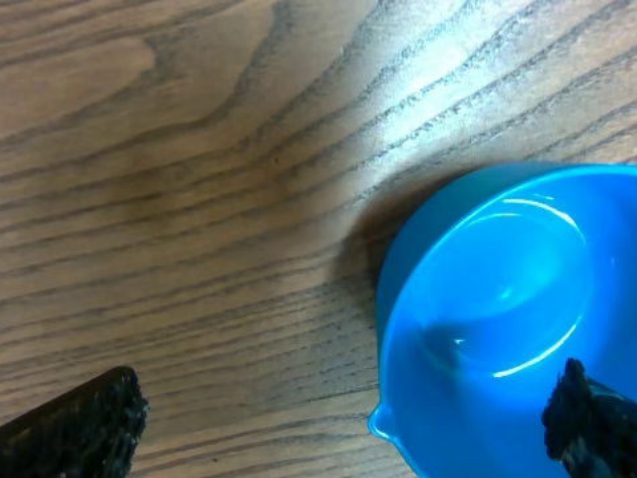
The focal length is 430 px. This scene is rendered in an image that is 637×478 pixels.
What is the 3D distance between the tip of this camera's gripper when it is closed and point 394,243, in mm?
49

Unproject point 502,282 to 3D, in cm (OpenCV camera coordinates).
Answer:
(5.9, 1.4, 13.3)

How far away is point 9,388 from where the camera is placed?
0.503ft

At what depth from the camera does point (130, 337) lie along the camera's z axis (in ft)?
0.48

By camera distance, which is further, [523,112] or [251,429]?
[251,429]

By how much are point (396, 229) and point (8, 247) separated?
120mm

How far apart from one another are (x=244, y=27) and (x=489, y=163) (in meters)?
0.08

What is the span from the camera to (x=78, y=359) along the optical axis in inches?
5.88

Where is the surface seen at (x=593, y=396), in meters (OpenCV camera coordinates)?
(0.054, 0.031, 0.079)

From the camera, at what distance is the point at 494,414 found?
0.13 m

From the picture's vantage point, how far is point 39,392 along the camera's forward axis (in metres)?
0.15

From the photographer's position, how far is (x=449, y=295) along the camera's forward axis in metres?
0.14

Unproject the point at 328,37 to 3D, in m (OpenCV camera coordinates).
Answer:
(0.003, -0.056, 0.119)

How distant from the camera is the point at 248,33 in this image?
12.0 centimetres

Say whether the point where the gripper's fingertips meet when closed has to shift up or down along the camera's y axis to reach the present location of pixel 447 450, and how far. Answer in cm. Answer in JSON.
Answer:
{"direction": "down", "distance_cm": 2.2}

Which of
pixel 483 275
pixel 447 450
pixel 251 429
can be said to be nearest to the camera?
pixel 447 450

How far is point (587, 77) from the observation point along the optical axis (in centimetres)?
11.8

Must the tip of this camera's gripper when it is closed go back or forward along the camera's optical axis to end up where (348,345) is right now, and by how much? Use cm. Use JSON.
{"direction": "forward", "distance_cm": 4.9}

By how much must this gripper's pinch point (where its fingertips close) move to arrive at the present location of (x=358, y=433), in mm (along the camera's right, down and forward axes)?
(8, 35, 58)

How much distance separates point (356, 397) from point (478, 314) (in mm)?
51

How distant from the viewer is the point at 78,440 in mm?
79

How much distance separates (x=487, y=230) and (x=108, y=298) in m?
0.12

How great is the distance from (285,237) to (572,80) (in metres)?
0.10

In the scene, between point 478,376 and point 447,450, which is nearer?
point 447,450

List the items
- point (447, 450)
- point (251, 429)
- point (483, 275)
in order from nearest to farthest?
point (447, 450) → point (483, 275) → point (251, 429)

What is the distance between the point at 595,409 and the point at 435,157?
0.08 metres

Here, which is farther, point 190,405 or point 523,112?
point 190,405
